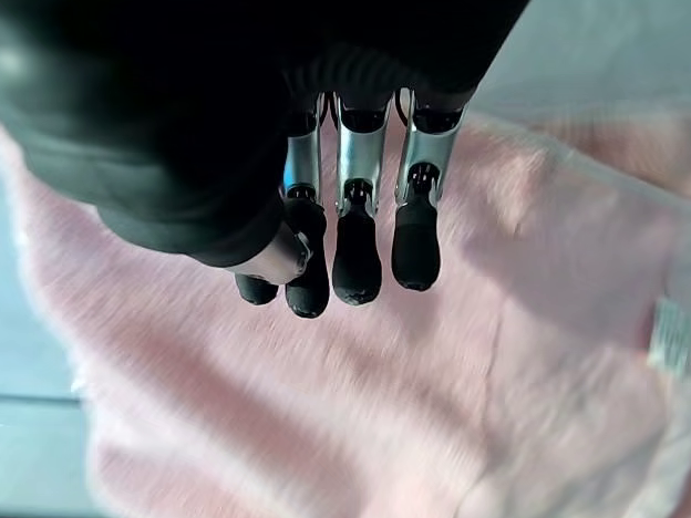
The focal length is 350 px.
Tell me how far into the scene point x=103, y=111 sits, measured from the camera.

Somewhere near 0.044 m.

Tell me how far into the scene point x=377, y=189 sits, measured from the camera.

Somewhere near 0.131 m.

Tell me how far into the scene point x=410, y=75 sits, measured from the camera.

Somewhere near 0.093 m.

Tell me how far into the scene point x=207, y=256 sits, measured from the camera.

Somewhere near 0.079 m.

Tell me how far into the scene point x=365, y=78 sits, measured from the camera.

Somewhere near 0.090 m.

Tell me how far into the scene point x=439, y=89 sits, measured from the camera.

Somewhere near 0.105 m.

